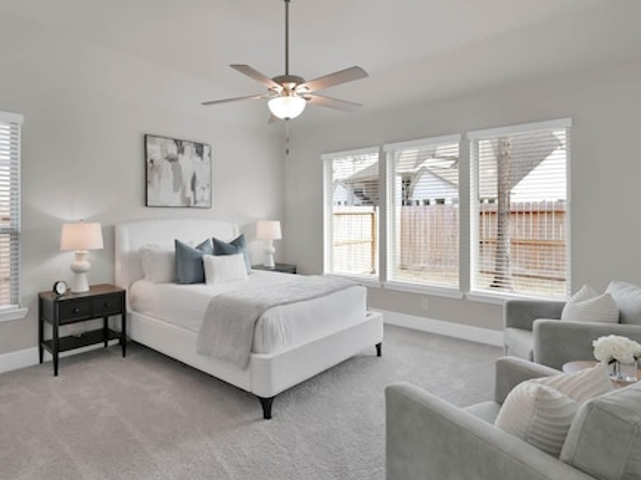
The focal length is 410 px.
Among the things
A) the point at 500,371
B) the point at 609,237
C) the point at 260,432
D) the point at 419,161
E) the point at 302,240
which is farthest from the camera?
the point at 302,240

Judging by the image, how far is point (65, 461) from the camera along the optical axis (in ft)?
7.32

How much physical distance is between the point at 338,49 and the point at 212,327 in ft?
9.50

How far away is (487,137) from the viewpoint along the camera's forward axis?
4707 millimetres

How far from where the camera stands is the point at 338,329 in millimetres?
3679

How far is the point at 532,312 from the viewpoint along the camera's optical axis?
356cm

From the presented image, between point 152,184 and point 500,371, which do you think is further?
point 152,184

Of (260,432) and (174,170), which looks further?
(174,170)

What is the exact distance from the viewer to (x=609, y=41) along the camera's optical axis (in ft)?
12.5

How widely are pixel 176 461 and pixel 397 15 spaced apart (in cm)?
369

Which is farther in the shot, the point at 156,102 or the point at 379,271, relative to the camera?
the point at 379,271

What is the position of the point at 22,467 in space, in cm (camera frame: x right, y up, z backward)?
(-166, -126, -215)

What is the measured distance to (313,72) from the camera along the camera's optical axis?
15.0 ft

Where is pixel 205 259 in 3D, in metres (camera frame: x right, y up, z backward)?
(-1.21, -0.20, -4.20)

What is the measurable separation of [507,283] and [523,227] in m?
0.62

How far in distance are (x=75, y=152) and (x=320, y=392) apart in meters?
3.24

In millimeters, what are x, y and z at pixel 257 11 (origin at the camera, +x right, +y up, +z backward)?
(-547, 1935, -3374)

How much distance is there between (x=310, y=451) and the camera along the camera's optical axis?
8.23 feet

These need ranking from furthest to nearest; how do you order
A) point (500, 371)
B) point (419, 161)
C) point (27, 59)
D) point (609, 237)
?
point (419, 161) → point (609, 237) → point (27, 59) → point (500, 371)

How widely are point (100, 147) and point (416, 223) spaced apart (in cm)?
377

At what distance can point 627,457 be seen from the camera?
1126mm

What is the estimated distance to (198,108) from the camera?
16.4 ft

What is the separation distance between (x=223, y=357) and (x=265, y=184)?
3496mm
